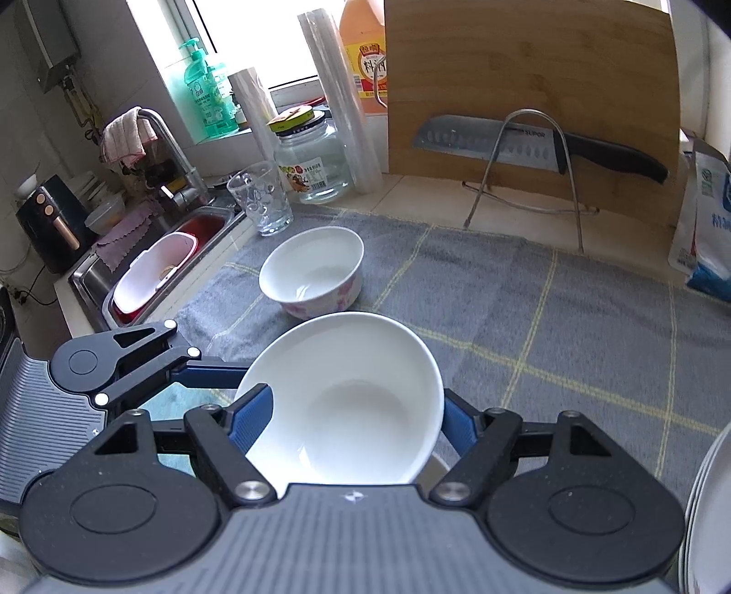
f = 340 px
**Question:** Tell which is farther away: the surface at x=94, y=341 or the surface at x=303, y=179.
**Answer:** surface at x=303, y=179

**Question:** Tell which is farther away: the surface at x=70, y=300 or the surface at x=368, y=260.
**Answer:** surface at x=70, y=300

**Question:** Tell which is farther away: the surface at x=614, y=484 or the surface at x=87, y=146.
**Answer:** surface at x=87, y=146

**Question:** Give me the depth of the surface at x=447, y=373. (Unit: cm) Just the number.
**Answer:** 27.4

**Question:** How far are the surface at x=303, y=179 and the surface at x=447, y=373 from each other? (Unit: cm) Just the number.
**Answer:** 37.4

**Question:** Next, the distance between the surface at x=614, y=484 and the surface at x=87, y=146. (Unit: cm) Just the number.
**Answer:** 183.2

